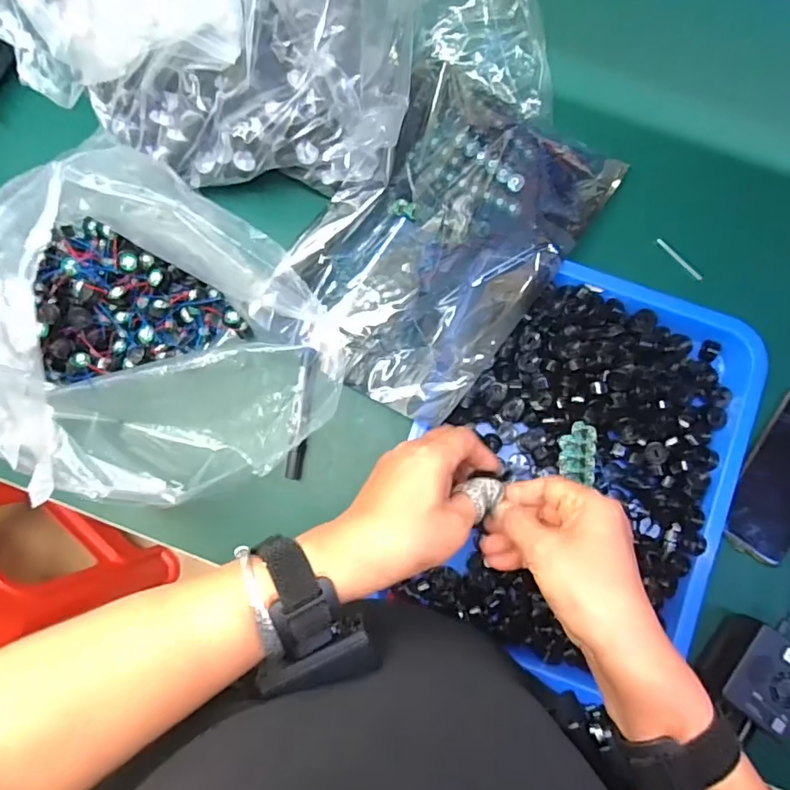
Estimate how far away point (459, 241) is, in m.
0.484
